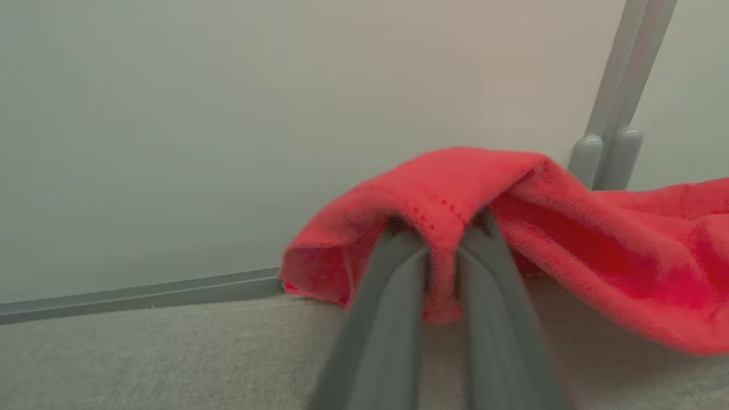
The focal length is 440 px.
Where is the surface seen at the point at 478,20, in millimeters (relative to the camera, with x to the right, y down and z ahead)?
(91, -147, 324)

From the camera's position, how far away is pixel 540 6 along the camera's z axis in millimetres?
321

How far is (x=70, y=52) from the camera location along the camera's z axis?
30.9cm

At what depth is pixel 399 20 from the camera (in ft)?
1.037

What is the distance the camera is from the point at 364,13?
12.18 inches

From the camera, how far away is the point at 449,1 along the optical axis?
31.0 cm

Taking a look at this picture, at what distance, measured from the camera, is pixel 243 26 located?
308 mm

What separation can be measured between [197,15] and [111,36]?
60 mm

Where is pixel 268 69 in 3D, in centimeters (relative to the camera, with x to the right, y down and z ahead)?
(-7.2, -10.4, 33.5)

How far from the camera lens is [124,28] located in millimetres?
302

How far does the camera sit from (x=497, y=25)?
32.9cm

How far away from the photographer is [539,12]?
1.064ft

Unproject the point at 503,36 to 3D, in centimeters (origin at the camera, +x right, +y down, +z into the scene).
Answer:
(11.5, -14.0, 33.7)
